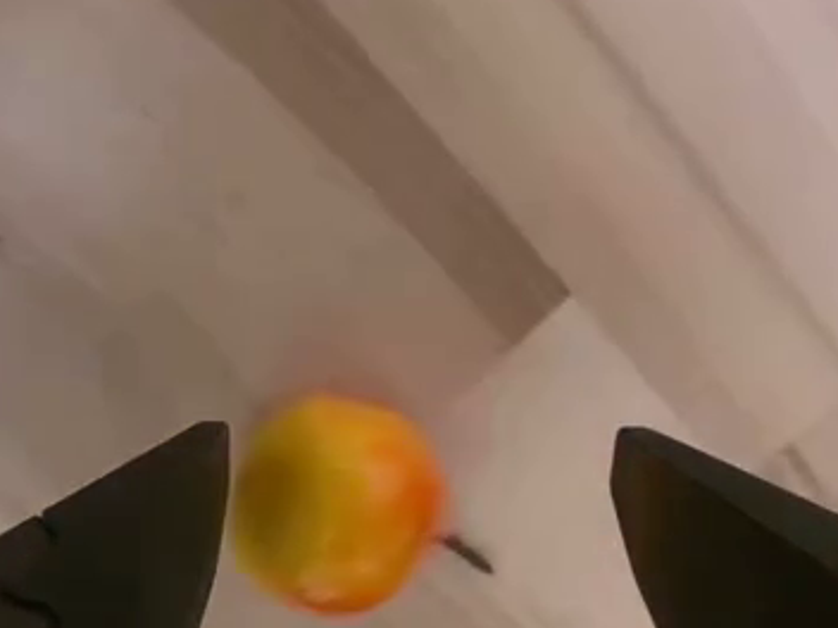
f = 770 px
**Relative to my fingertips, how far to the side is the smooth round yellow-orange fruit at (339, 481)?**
Probably 0.014 metres to the left.

